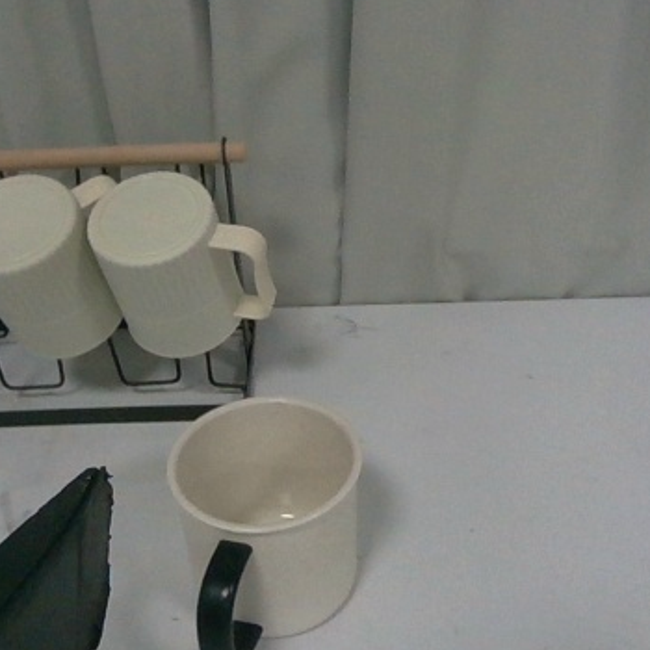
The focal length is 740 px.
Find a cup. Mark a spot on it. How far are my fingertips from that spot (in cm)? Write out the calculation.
Where the fingertips would meet: pixel (380, 472), depth: about 10.0 cm
Cup: pixel (266, 472), depth: about 42.6 cm
Forward = object depth - fingertip depth = 42.6 - 10.0 = 32.6 cm
Right of the fingertips: about -4.0 cm
Down from the fingertips: about 7.3 cm
Total distance = sqrt(forward^2 + right^2 + down^2) = sqrt(32.6^2 + (-4.0)^2 + 7.3^2) = 33.6 cm
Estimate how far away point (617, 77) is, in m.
0.52
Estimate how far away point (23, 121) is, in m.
0.51
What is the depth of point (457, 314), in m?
0.63
